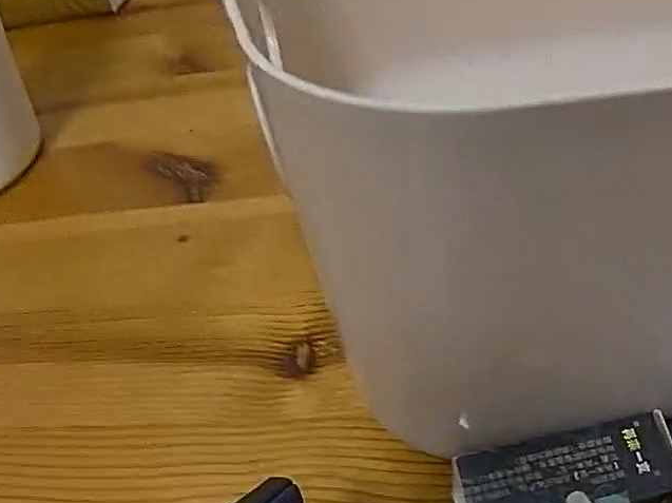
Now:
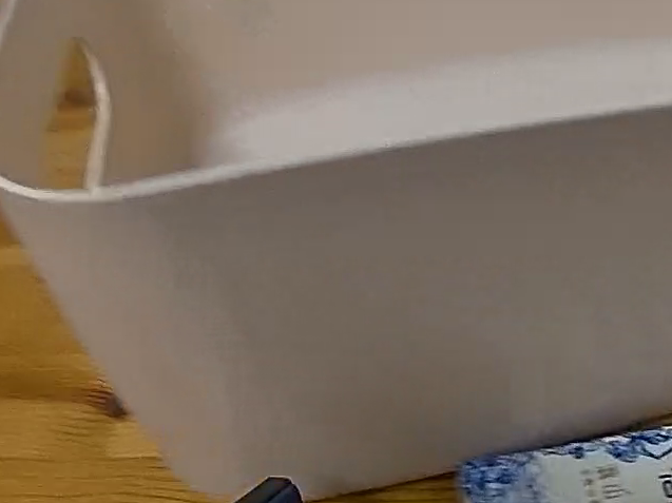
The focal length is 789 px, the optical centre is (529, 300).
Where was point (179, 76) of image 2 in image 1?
[325, 36]
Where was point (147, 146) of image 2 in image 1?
hidden
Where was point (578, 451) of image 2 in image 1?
out of view
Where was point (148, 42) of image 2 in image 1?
out of view
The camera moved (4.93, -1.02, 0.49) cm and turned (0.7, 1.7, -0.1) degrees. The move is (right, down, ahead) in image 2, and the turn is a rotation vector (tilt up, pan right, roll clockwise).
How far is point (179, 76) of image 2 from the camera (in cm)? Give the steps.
In image 1: (325, 36)
Lens distortion: too large to triangulate
Depth by eye ≈ 27.3 cm
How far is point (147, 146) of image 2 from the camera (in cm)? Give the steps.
In image 1: hidden, so can't triangulate
Depth by eye ≈ 24.5 cm
